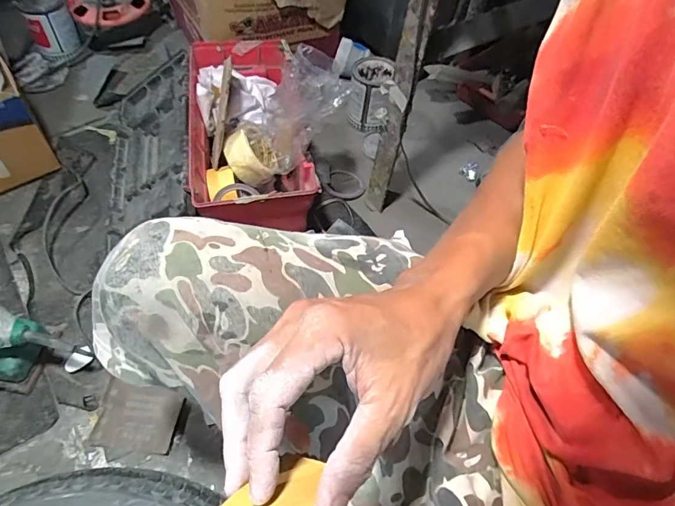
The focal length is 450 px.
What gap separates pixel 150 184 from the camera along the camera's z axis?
805mm

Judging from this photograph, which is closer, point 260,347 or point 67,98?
point 260,347

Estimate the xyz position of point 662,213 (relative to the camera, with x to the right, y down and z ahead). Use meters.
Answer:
(0.152, -0.019, 0.224)

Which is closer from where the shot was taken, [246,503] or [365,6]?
[246,503]

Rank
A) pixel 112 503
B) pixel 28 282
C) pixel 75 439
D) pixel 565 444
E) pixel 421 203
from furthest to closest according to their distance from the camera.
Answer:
pixel 421 203 > pixel 28 282 > pixel 75 439 > pixel 112 503 > pixel 565 444

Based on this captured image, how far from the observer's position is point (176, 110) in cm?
86.1

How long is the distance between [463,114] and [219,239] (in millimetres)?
966

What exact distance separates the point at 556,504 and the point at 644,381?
0.10 m

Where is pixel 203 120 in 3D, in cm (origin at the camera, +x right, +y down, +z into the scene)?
(-26.4, -25.9, 86.3)

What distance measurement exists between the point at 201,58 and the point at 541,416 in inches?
35.44

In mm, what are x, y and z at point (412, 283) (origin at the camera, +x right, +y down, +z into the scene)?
(46, 19, 286)

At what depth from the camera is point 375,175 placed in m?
0.88

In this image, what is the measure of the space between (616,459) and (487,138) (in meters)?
0.91

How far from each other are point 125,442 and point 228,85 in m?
0.59

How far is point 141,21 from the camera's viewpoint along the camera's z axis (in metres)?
1.13

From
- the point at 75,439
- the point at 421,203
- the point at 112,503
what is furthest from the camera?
the point at 421,203

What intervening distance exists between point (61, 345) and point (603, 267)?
25.41 inches

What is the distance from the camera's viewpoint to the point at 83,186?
0.87 metres

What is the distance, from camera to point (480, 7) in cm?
98.3

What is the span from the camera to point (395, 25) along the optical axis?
101.3cm

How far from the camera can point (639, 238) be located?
252 millimetres

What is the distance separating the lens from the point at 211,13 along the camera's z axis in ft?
3.08
